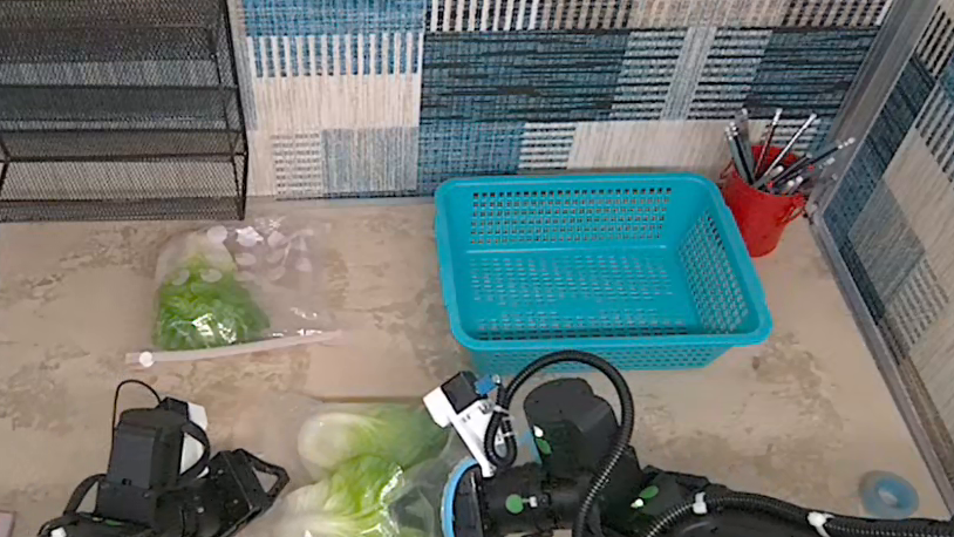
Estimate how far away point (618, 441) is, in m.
0.691
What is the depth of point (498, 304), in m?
1.121
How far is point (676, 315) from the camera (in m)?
1.104
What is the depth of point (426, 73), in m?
1.118
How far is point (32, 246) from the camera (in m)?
1.224
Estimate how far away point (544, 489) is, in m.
0.745
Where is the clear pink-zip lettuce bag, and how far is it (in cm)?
(234, 284), 104.6 cm
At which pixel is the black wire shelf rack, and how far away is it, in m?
(77, 88), 1.122 m
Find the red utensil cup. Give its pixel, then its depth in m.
(765, 209), 1.096 m
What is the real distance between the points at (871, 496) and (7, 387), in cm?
96.8
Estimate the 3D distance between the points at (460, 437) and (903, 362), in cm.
66.4
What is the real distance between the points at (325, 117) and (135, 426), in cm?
56.4
